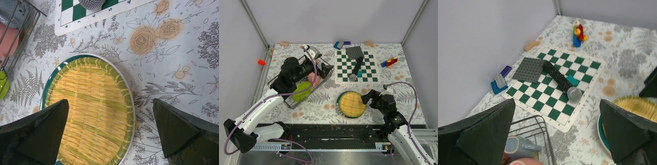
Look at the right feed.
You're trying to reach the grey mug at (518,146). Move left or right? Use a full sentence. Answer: The side of the gripper that the grey mug at (518,146) is on is the left.
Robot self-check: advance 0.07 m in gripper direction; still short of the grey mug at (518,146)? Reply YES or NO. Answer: NO
